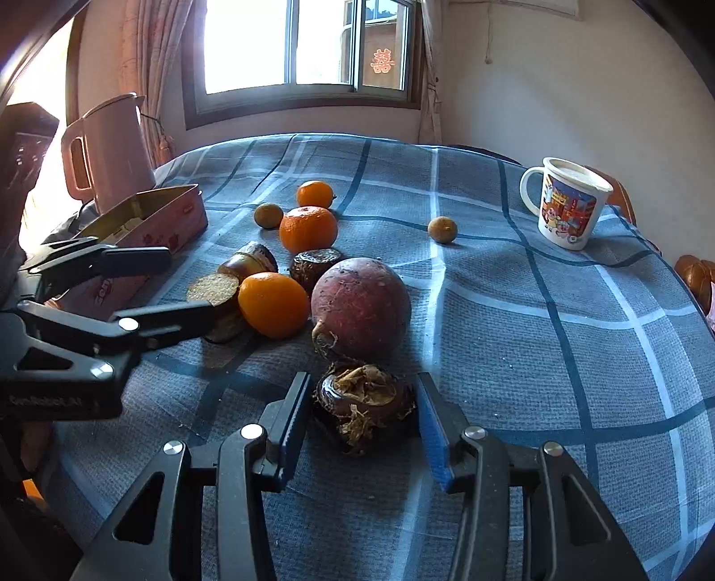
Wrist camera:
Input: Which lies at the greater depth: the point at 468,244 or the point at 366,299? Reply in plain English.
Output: I think the point at 468,244.
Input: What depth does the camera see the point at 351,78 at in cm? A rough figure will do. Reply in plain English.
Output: Around 134 cm.
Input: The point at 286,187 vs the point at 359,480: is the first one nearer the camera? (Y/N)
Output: N.
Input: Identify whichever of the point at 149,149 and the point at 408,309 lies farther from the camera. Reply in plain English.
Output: It would be the point at 149,149.
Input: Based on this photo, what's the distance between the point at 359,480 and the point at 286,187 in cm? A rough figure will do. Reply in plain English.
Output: Somewhere around 34 cm.
